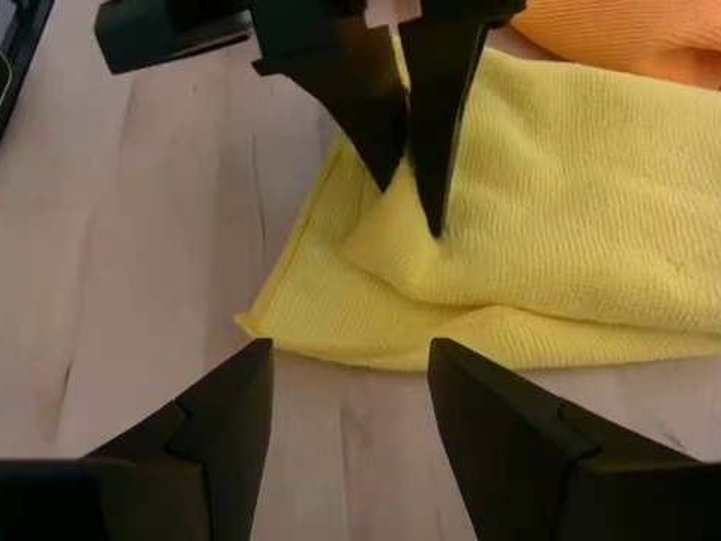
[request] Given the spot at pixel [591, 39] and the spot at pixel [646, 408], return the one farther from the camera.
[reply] The spot at pixel [591, 39]
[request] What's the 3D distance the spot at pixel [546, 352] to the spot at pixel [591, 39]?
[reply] 15.5 cm
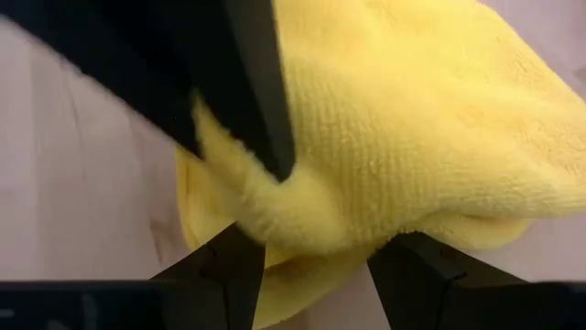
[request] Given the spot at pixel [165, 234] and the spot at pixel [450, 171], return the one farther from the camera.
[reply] The spot at pixel [165, 234]
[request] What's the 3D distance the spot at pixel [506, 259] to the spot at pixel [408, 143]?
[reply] 9.1 cm
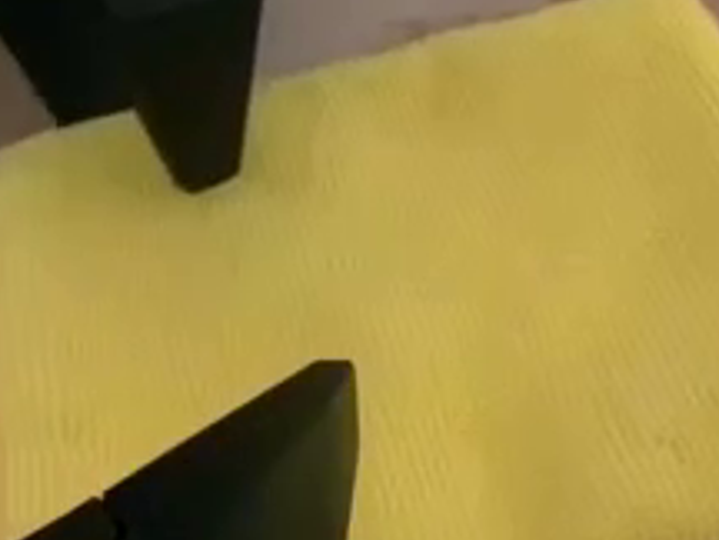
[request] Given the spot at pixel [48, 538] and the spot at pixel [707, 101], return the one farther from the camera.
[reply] The spot at pixel [707, 101]
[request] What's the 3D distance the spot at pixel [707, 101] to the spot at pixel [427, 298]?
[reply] 6.8 cm
